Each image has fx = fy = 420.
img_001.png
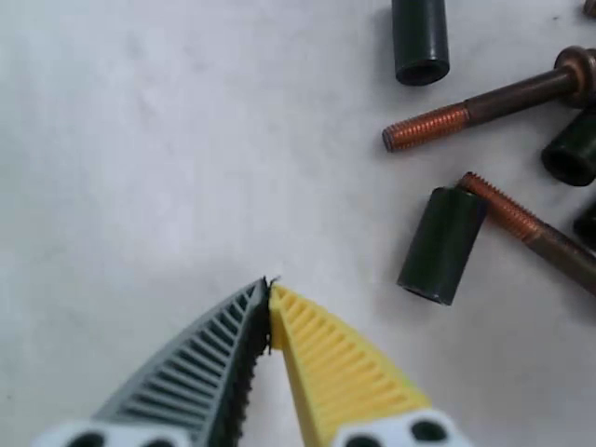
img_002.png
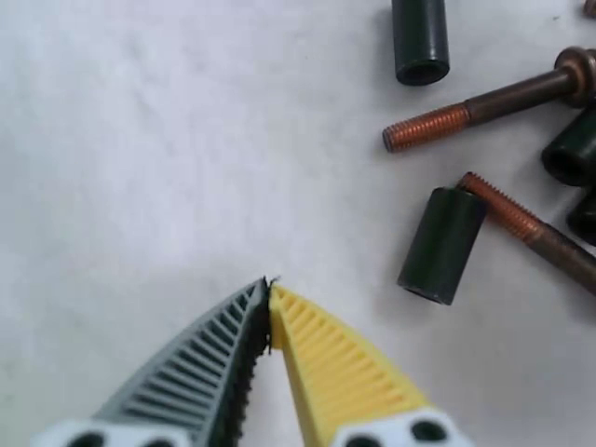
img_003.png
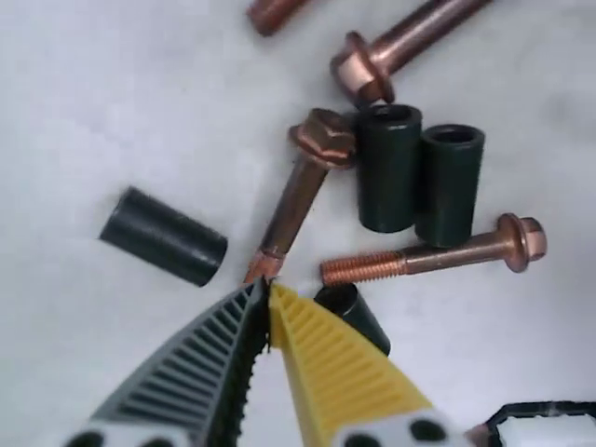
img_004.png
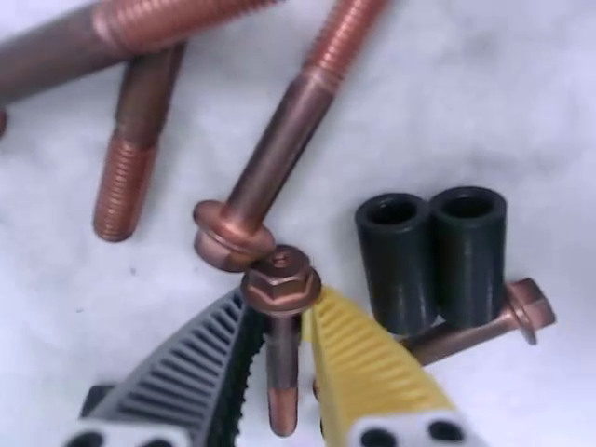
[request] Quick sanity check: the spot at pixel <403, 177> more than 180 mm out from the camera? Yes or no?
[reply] no
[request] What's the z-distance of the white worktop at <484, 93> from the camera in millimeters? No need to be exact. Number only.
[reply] 100
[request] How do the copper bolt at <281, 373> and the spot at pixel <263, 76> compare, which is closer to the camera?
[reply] spot at pixel <263, 76>
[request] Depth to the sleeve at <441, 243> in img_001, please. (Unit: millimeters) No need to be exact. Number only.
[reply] 135
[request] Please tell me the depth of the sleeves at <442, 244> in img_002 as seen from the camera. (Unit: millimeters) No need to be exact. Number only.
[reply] 135
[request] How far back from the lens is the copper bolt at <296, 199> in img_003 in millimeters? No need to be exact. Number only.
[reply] 131
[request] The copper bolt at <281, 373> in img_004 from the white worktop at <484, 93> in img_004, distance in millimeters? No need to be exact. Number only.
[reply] 90
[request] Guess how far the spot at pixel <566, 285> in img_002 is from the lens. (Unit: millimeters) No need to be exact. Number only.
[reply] 145
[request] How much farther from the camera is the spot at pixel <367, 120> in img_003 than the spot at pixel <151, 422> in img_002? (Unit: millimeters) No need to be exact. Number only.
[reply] 40
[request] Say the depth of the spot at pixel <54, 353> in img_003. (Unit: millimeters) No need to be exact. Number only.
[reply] 166
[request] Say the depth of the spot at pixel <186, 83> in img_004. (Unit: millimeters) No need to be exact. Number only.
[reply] 93
